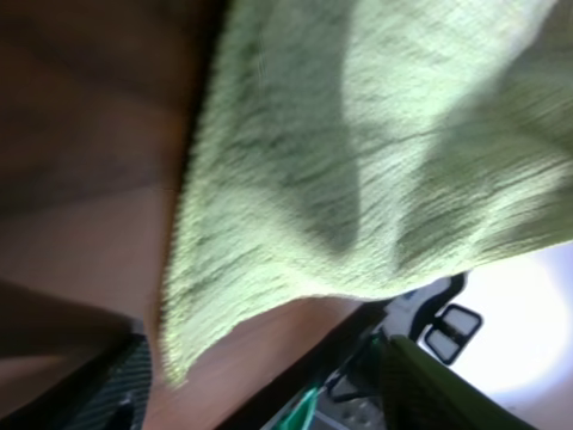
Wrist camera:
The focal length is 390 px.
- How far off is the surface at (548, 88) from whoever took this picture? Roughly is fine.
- roughly 20 centimeters
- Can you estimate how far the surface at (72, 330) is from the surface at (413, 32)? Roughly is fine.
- roughly 11 centimeters
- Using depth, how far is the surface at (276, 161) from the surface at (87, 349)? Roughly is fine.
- roughly 6 centimeters
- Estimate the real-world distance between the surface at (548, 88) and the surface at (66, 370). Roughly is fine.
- roughly 24 centimeters
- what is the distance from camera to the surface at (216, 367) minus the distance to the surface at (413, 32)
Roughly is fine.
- roughly 5 centimeters
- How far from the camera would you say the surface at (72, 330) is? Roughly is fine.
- roughly 7 centimeters
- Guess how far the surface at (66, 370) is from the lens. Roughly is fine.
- roughly 8 centimeters
